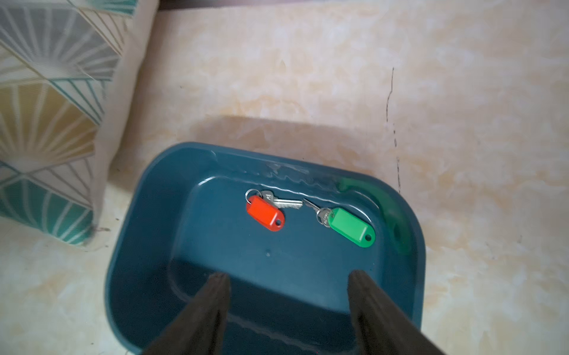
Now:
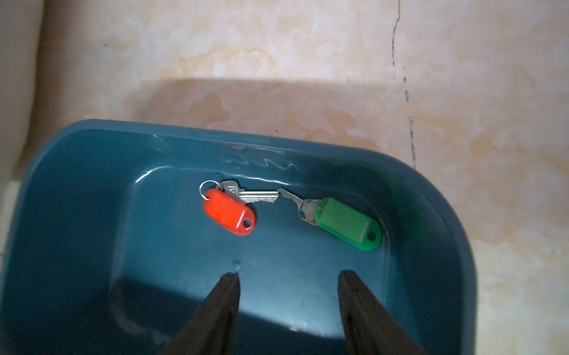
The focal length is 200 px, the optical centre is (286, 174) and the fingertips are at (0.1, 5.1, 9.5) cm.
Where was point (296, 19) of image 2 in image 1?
[321, 85]
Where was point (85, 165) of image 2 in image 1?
[172, 171]
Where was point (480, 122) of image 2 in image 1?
[444, 165]
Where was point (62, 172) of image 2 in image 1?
[159, 175]
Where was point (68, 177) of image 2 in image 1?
[161, 179]
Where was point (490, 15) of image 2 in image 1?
[453, 96]
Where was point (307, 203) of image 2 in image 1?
[323, 211]
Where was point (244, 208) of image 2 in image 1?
[277, 211]
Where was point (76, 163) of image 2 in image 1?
[168, 169]
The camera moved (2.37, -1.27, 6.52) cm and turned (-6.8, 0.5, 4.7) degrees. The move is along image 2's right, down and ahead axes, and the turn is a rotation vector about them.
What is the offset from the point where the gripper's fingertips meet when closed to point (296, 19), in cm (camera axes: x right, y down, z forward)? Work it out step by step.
Same point in image 1: (321, 85)
Lens distortion: small
With the camera's turn undone = (321, 85) rotated by (6.8, -0.5, -4.7) degrees = (313, 52)
Shift in y = 52 - 19 = 33 px
Pixels from centre = 52 - 174 = -122 px
Depth = (focal length * move down - pixels from centre * move ahead) / shift = (200 * (-1.27) - (-122) * 6.52) / 33 = (-254 - (-795.44)) / 33 = 541.44 / 33 = 16.4 cm
Right of the camera: about 0.9 cm
Down from the camera: about -11.9 cm
From the fingertips = (right, down, depth) - fingertips = (0.9, -11.9, 16.4) - (0.1, 5.1, 9.5) = (0.8, -17.0, 6.9) cm
Between the fingers? no
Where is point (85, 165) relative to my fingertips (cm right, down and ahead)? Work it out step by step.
Same point in image 1: (172, 171)
Lens distortion: small
With the camera's turn undone = (172, 171) rotated by (6.8, -0.5, -4.7) degrees = (168, 157)
Shift in x = 168 - 85 = 83 px
Pixels from centre = 168 - 286 = -118 px
Depth = (focal length * move right - pixels from centre * move ahead) / shift = (200 * 2.37 - (-118) * 6.52) / 83 = (474 - (-769.36)) / 83 = 1243.36 / 83 = 15.0 cm
Right of the camera = (x - centre x) * depth / focal length = (85 - 286) * 15.0 / 200 = -15.1 cm
Down from the camera = (y - centre y) * depth / focal length = (165 - 174) * 15.0 / 200 = -0.7 cm
From the fingertips = (right, down, depth) - fingertips = (-15.1, -0.7, 15.0) - (0.1, 5.1, 9.5) = (-15.2, -5.8, 5.5) cm
Between the fingers? no
